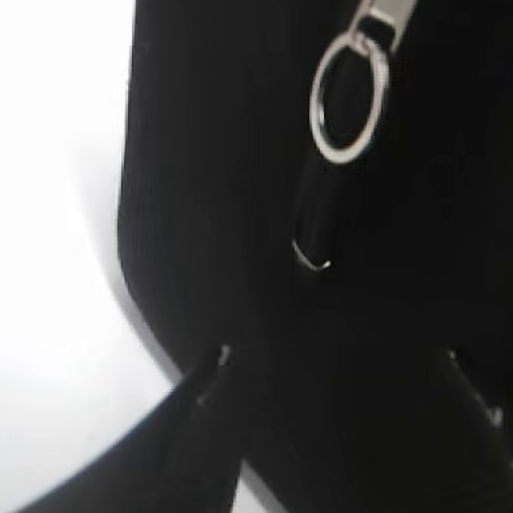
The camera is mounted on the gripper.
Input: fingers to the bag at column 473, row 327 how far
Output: It's 2.7 centimetres.
